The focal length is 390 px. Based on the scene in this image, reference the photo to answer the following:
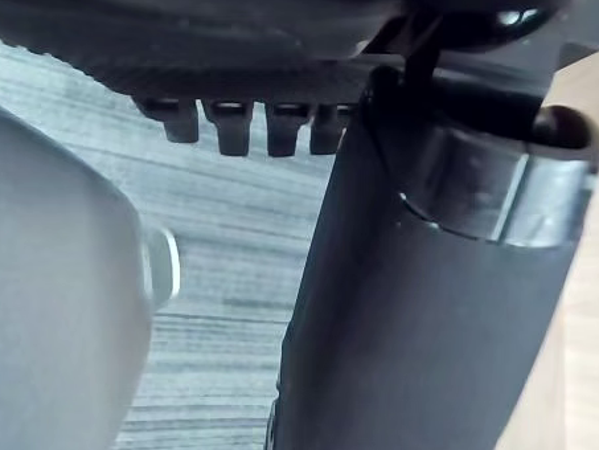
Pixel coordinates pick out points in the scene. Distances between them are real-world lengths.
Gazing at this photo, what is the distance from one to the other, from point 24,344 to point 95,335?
0.074 ft

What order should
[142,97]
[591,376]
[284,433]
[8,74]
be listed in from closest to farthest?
[284,433], [142,97], [8,74], [591,376]

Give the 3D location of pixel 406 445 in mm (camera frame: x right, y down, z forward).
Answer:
(14, 29, 54)

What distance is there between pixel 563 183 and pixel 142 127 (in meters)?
0.532

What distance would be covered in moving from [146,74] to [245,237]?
47.8 cm

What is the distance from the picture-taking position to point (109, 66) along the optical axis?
0.213 feet

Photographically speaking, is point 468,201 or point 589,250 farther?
point 589,250

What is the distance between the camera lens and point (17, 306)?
78 mm

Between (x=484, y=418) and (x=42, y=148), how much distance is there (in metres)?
0.093

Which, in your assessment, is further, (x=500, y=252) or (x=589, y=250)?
(x=589, y=250)

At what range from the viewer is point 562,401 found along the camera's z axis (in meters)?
0.674

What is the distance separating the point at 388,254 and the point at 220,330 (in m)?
0.505

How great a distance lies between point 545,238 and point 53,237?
0.090 metres

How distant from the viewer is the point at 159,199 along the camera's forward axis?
0.503 meters

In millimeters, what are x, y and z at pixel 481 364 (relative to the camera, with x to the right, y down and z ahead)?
(21, 16, 48)

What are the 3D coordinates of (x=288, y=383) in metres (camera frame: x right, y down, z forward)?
(-0.002, 0.025, 0.064)

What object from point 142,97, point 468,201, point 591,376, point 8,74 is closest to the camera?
point 468,201

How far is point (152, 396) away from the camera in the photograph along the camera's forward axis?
0.477m

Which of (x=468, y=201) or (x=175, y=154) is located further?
(x=175, y=154)

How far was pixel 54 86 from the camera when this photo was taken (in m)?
0.465

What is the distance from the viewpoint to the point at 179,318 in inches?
19.65

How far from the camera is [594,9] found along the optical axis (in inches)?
2.23

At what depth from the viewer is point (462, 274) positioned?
0.142 ft
